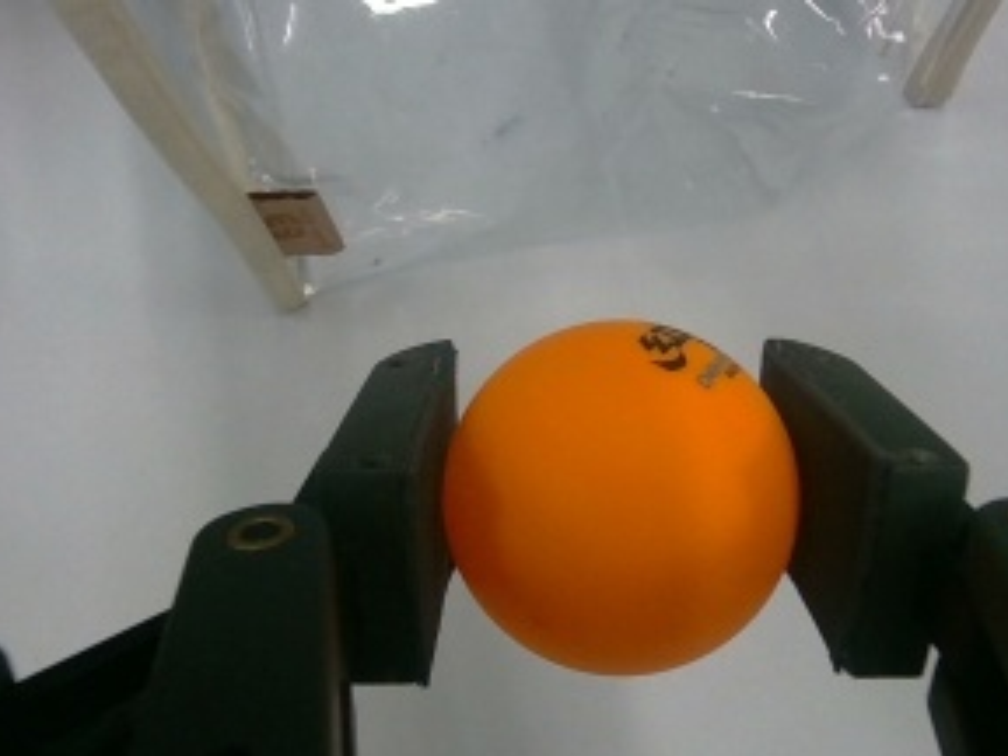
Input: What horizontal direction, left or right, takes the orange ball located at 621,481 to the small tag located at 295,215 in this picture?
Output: Left.
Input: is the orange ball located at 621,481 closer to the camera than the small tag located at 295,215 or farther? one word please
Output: Closer.
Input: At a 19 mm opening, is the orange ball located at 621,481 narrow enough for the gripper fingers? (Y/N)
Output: N.
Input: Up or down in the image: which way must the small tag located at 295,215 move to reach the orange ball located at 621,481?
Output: Down.
